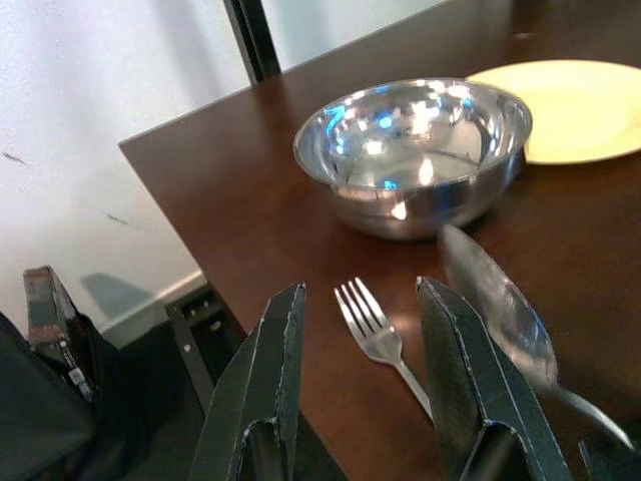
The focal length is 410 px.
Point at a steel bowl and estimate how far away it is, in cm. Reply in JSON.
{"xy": [411, 157], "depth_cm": 32.6}
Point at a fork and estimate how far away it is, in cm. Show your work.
Position in the image: (371, 326)
Endpoints: (374, 360), (402, 341)
Span in the image = √((402 − 374)² + (360 − 341)²) = 34 px
True span ≈ 2.0 cm
Distance from the camera = focal length × true span / span in the image = 410 × 2.0 / 34 = 24.1 cm
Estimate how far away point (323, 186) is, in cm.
26.8
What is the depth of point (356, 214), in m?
0.273
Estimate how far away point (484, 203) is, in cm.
26.1
